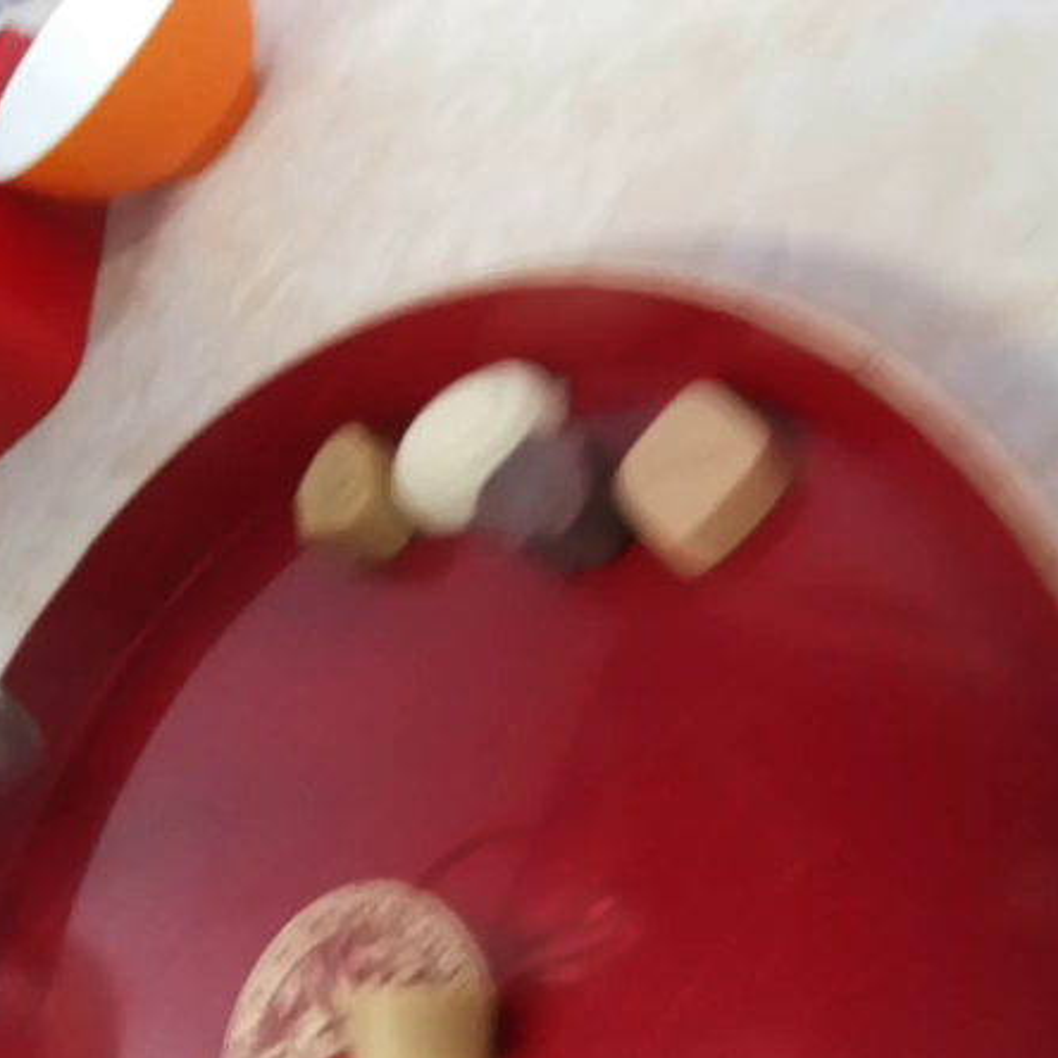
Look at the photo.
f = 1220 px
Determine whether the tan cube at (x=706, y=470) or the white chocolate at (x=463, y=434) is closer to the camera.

Of the white chocolate at (x=463, y=434) and the tan cube at (x=706, y=470), the one nearer the lens is the tan cube.

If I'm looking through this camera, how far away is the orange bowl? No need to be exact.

The distance between the lens and the orange bowl is 35 cm.

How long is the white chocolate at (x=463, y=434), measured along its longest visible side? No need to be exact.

Based on the photo, the length of the white chocolate at (x=463, y=434) is estimated at 4 cm.

